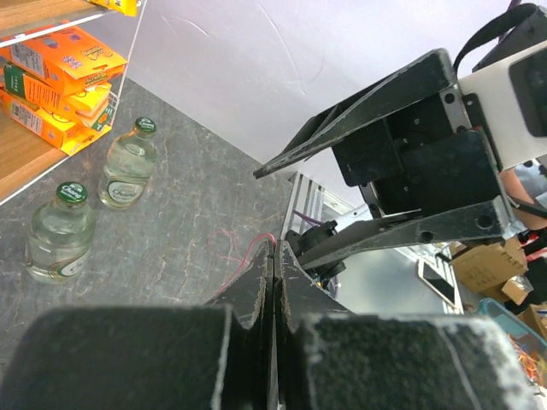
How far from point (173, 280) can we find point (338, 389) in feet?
1.718

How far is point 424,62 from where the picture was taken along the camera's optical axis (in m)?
0.174

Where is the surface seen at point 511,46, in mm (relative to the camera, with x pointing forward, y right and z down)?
(215, 151, -104)

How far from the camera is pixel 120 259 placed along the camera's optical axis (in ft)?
1.609

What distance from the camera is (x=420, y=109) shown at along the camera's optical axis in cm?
19.3

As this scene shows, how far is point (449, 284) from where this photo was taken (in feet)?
3.133

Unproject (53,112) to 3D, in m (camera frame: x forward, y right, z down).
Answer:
(0.502, -0.341, -0.142)

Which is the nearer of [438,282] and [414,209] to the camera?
[414,209]

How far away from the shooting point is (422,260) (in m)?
0.950

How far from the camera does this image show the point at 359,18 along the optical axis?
61.9cm

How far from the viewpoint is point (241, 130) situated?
81.4 cm

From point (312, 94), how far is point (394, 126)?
556 millimetres

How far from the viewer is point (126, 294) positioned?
18.38 inches

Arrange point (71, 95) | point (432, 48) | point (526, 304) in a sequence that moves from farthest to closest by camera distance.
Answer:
point (526, 304), point (432, 48), point (71, 95)

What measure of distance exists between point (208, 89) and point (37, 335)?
788mm

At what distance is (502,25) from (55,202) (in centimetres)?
40.3

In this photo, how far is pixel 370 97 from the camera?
18.9 centimetres

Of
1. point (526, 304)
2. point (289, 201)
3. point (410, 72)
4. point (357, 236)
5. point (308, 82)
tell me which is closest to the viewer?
point (410, 72)

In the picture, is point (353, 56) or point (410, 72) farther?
point (353, 56)

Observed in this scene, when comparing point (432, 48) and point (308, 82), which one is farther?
point (308, 82)

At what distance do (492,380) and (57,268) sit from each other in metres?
0.449

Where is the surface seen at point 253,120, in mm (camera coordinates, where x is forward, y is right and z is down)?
(792, -60, -203)

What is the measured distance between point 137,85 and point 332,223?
52.6 cm
